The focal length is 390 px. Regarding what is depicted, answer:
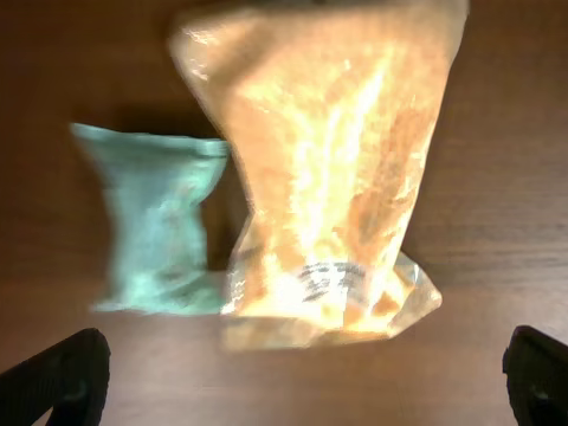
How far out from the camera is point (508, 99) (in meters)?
0.21

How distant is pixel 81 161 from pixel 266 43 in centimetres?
15.5

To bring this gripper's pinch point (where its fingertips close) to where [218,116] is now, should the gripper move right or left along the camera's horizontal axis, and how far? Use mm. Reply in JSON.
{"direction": "left", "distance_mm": 44}

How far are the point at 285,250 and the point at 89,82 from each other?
0.531 feet

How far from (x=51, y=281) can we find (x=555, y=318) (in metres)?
0.37

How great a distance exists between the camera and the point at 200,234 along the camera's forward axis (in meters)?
0.27

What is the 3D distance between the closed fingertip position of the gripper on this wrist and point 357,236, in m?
0.14

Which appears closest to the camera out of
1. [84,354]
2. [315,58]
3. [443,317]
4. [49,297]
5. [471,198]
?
[84,354]

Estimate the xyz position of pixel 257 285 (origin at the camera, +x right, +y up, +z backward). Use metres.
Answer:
(-0.016, -0.046, -0.245)

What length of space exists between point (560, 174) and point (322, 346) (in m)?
0.20

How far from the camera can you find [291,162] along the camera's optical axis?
0.710 ft

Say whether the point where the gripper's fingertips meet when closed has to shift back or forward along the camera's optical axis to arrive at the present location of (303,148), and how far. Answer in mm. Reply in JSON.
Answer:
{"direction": "forward", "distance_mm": 118}

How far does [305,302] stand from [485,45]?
0.19 metres

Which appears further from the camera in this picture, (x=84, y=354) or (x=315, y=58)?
(x=315, y=58)

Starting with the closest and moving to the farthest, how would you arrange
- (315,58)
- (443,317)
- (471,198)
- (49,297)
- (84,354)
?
(84,354) → (315,58) → (471,198) → (443,317) → (49,297)

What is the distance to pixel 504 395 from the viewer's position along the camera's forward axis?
0.27m

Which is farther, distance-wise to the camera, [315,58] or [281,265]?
[281,265]

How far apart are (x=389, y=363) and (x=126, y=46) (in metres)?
0.28

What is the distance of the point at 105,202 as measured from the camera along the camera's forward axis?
27.7 cm

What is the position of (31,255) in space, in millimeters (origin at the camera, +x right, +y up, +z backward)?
(-186, -31, -302)

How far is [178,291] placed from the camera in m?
0.25

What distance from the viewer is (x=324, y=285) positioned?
244 millimetres

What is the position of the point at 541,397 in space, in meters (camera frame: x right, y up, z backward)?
(0.056, -0.040, -0.077)

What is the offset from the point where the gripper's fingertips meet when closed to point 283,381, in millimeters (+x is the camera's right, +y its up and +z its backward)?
(-8, -97, -205)

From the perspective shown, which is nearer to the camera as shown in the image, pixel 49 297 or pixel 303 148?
pixel 303 148

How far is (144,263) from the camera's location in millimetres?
237

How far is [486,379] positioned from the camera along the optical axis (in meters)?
0.27
